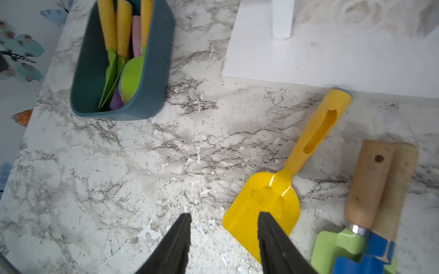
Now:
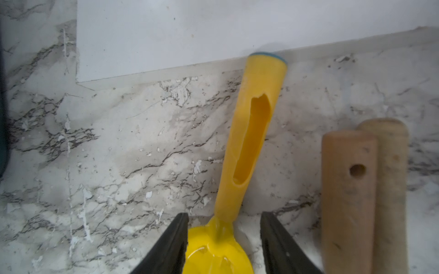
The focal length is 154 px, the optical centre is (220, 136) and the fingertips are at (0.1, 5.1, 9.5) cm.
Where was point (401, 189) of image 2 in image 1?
[405, 181]
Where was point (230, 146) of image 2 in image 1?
[307, 131]
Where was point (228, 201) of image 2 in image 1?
[296, 161]
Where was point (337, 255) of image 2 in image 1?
[355, 204]
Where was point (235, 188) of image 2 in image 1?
[302, 155]
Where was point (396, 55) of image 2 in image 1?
[428, 111]
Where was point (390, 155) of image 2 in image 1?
[402, 161]
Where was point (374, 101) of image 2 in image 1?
[405, 134]
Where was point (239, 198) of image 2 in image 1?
[302, 162]
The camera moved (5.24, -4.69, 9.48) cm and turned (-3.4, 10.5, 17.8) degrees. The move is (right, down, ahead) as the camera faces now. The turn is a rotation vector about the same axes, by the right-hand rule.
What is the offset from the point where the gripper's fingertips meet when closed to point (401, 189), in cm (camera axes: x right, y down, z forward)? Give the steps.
Same point in image 1: (405, 181)
Lens distortion: small
Without the rotation = (405, 181) rotated by (3.4, -10.5, -17.8) degrees = (350, 120)
Disparity in y = 120 - 189 = -69 px
Pixels from centre = 120 - 136 = -16 px
Depth = (focal length * move down - pixels from centre * move ahead) / disparity = (154 * (-4.69) - (-16) * 9.48) / (-69) = (-722.26 - (-151.68)) / (-69) = -570.58 / (-69) = 8.3 cm
Right of the camera: about 9.8 cm
Down from the camera: about 2.7 cm
From the fingertips = (right, down, depth) - fingertips = (9.8, 2.7, 8.3) - (0.1, 5.1, 9.5) = (9.7, -2.4, -1.2) cm
Between the fingers? no
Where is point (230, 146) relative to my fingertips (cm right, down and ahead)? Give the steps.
Same point in image 1: (307, 131)
Lens distortion: small
Without the rotation = (307, 131) rotated by (3.4, -10.5, -17.8) degrees = (267, 102)
Disparity in y = 102 - 146 = -44 px
Pixels from centre = 102 - 136 = -34 px
Depth = (focal length * move down - pixels from centre * move ahead) / disparity = (154 * (-4.69) - (-34) * 9.48) / (-44) = (-722.26 - (-322.32)) / (-44) = -399.94 / (-44) = 9.1 cm
Right of the camera = (x - centre x) * depth / focal length = (230 - 220) * 9.1 / 154 = 0.6 cm
Down from the camera = (y - centre y) * depth / focal length = (146 - 136) * 9.1 / 154 = 0.6 cm
From the fingertips = (right, down, depth) - fingertips = (0.6, 0.6, 9.1) - (0.1, 5.1, 9.5) = (0.5, -4.5, -0.4) cm
Between the fingers? no
